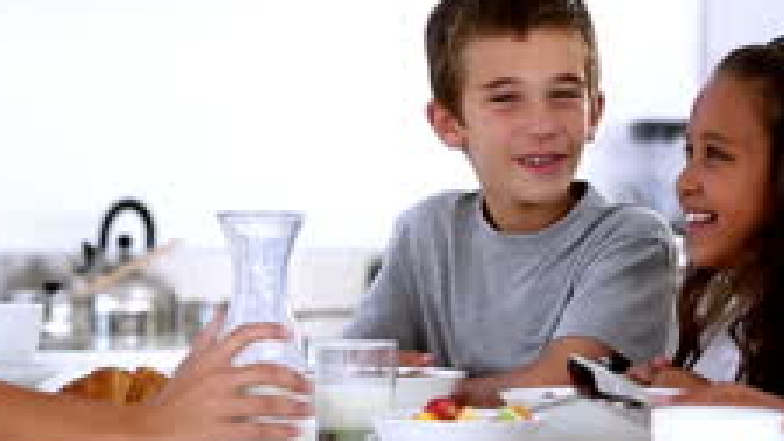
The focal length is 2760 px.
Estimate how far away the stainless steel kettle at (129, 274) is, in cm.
534.0
